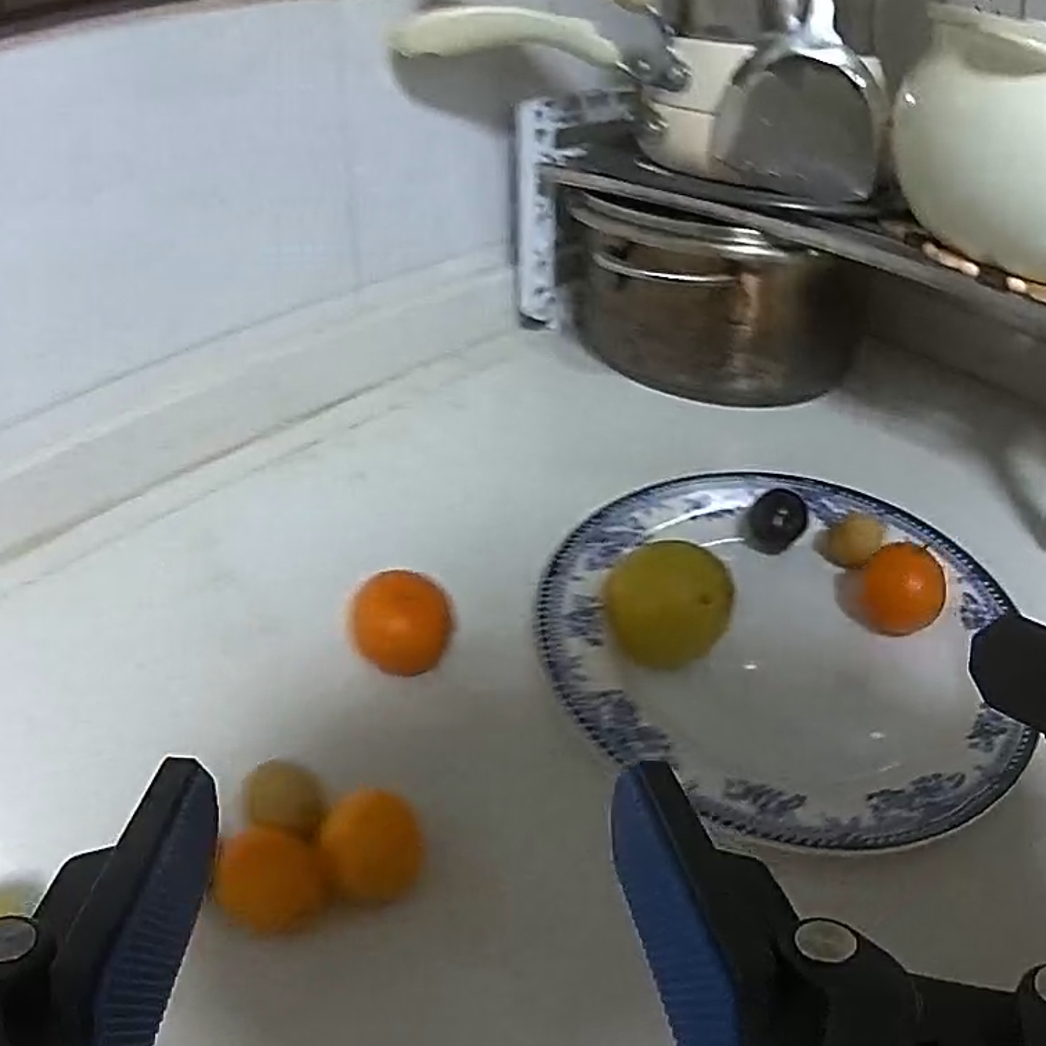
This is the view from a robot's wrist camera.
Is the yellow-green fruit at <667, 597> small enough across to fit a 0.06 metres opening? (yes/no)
Yes
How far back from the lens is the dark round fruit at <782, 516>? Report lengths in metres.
0.359
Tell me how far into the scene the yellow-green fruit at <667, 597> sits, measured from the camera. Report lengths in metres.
0.294
